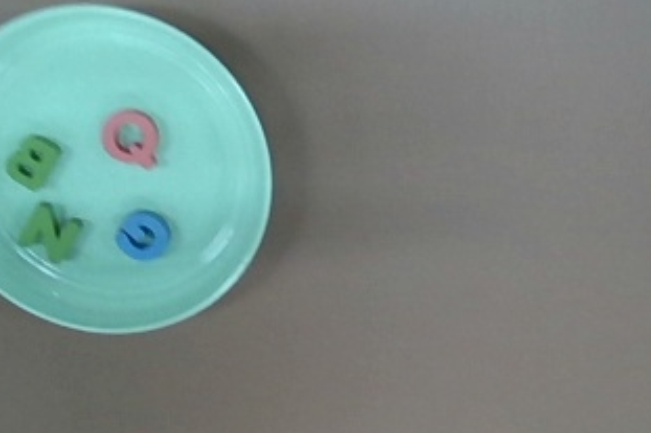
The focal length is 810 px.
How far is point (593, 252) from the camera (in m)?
0.532
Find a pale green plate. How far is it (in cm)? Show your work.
Pixel: (55, 70)
Opposite edges: (100, 7), (100, 331)
Apparent size = 331 - 7 = 324 px
Real size: about 19.7 cm
Distance from the camera = focal length * real size / apparent size = 810 * 19.7 / 324 = 49.2 cm
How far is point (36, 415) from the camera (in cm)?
54.9
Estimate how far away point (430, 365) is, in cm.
55.1
